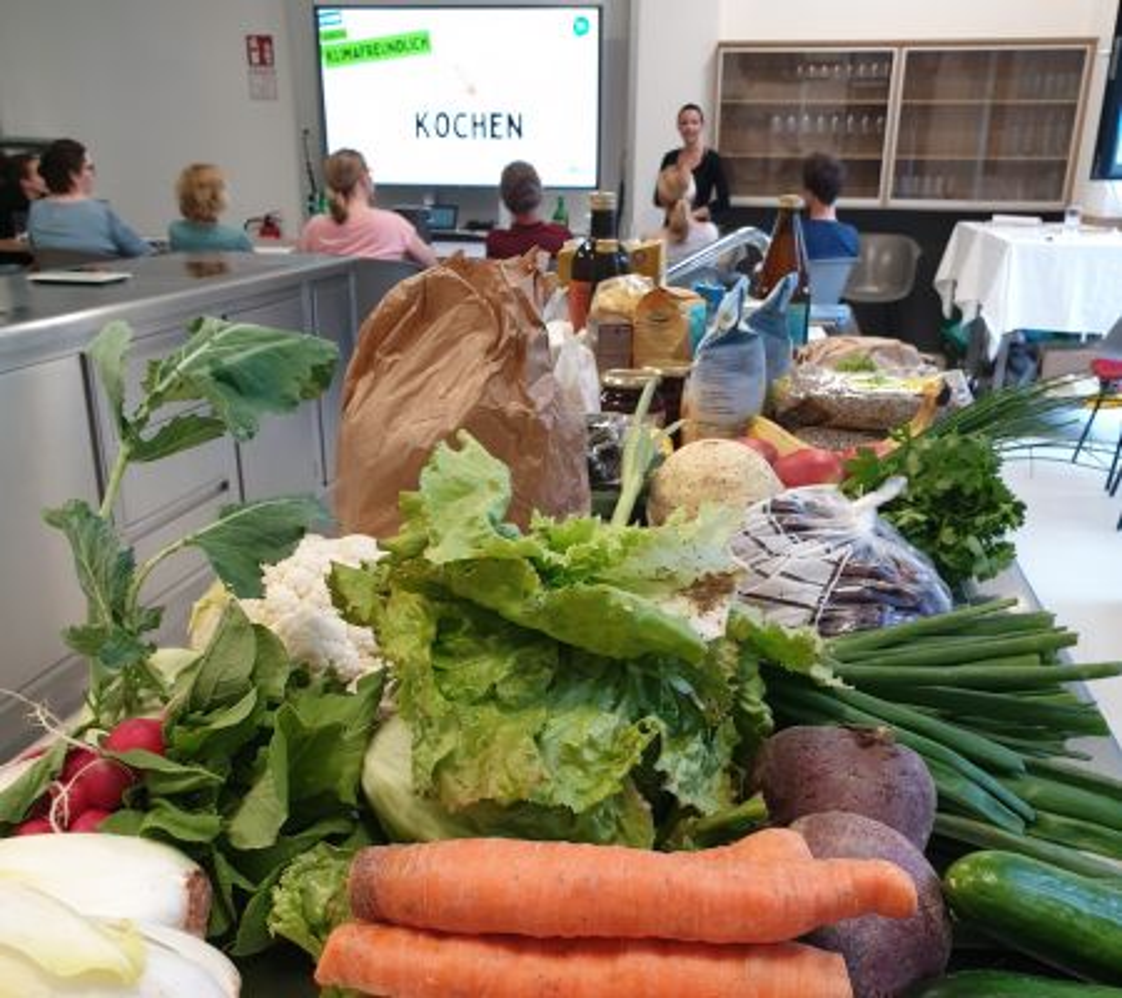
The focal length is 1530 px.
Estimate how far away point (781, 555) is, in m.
0.967
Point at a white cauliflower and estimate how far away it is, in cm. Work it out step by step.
Pixel: (310, 607)
Edges: (208, 595), (372, 632)
Size in pixels = sqrt((372 - 208)^2 + (632 - 595)^2) = 168 px
Real size ≈ 9.8 cm
Distance = focal length * real size / size in pixels = 1530 * 9.8 / 168 = 89.3 cm
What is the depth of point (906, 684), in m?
0.844
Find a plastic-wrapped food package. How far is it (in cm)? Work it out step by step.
Pixel: (834, 562)
Edges: (734, 540), (948, 592)
Size in pixels = sqrt((948 - 734)^2 + (592 - 540)^2) = 220 px
Real size ≈ 13.9 cm
Distance = focal length * real size / size in pixels = 1530 * 13.9 / 220 = 96.7 cm
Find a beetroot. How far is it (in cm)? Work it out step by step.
Pixel: (846, 777)
Edges: (756, 759), (933, 797)
Size in pixels = sqrt((933 - 756)^2 + (797 - 759)^2) = 181 px
Real size ≈ 8.9 cm
Distance = focal length * real size / size in pixels = 1530 * 8.9 / 181 = 75.2 cm
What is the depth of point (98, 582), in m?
0.789
